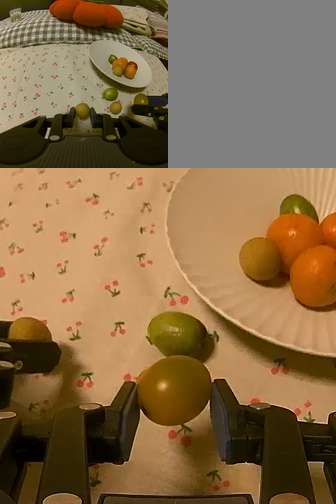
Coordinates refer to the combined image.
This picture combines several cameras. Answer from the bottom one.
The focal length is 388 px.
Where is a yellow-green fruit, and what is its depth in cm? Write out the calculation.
Position in the image: (261, 258)
Edge pixels: (252, 238), (267, 282)
Size in pixels = sqrt((267 - 252)^2 + (282 - 238)^2) = 46 px
True size ≈ 2.9 cm
Distance = focal length * true size / size in pixels = 388 * 2.9 / 46 = 24.5 cm
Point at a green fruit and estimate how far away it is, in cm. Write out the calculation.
Position in the image: (177, 335)
Edge pixels: (147, 333), (206, 334)
Size in pixels = sqrt((206 - 147)^2 + (334 - 333)^2) = 59 px
True size ≈ 3.6 cm
Distance = focal length * true size / size in pixels = 388 * 3.6 / 59 = 23.7 cm
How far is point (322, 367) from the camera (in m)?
0.22
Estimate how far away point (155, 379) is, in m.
0.13
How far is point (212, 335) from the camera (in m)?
0.24
